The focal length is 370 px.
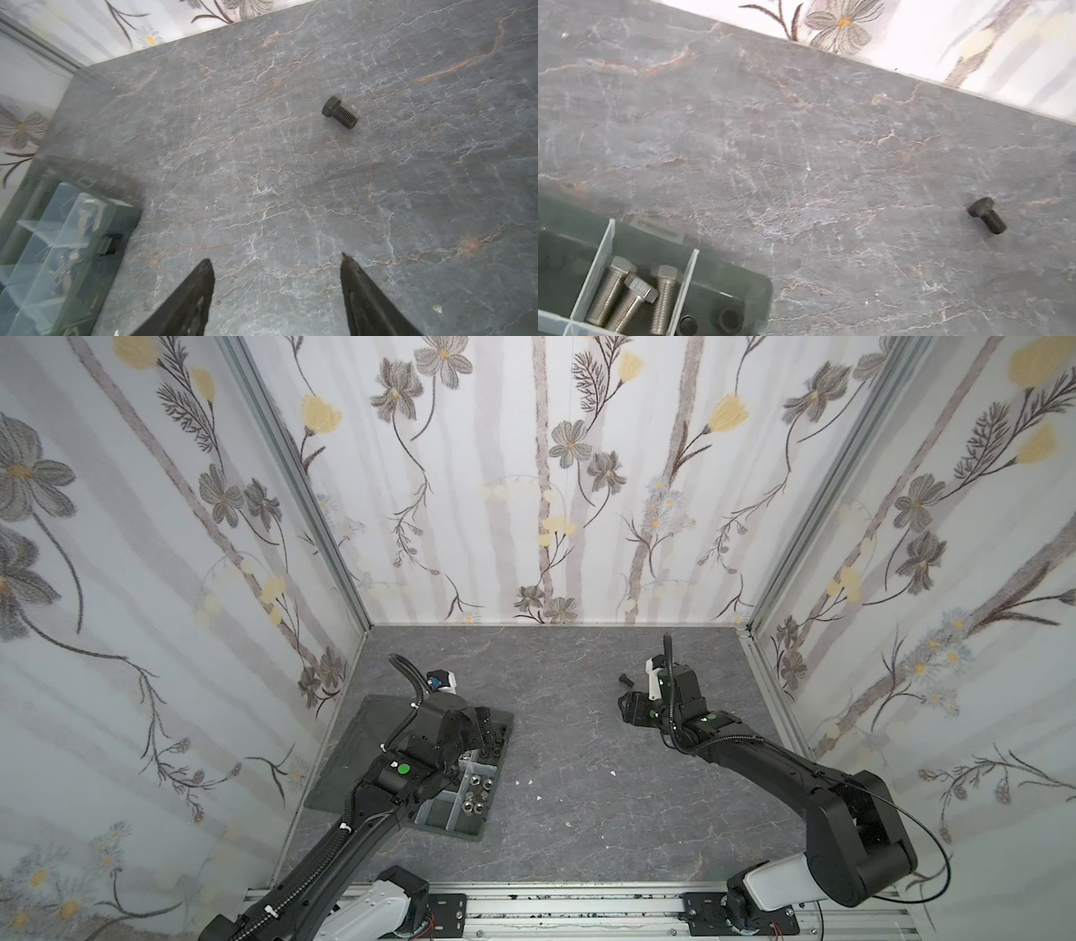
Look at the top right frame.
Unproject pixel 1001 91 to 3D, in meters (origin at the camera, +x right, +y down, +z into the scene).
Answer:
(0.303, -0.109, 0.719)

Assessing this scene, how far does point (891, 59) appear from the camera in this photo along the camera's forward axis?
0.635m

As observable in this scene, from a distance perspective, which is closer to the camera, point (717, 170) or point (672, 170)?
point (672, 170)

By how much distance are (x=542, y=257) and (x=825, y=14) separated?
0.464 m

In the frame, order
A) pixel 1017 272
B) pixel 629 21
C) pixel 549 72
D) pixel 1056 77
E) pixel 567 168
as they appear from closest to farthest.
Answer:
pixel 567 168, pixel 549 72, pixel 629 21, pixel 1017 272, pixel 1056 77

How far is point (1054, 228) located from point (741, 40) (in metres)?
0.464

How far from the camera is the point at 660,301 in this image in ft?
0.856

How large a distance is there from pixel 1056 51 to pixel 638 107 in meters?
0.617

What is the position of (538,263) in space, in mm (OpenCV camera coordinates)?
(-208, 68, 245)

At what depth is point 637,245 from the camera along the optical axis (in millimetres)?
266

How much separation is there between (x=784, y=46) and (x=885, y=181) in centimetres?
21.6

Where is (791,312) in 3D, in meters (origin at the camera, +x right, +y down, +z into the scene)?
(-0.015, 0.122, 0.328)

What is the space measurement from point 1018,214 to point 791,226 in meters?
0.325

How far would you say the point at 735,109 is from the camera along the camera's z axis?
42.8 centimetres

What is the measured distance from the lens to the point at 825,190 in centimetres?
42.4

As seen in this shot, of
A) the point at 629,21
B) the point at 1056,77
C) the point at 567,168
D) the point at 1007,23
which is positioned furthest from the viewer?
the point at 1056,77

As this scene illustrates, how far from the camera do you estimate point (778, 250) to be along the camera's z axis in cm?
35.5

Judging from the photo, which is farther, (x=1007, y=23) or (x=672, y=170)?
(x=1007, y=23)

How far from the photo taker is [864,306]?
0.366 metres

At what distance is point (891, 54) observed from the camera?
62.7 cm

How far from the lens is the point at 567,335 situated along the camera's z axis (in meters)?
0.194

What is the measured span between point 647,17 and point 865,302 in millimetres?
395

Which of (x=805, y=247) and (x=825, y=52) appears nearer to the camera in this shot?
(x=805, y=247)
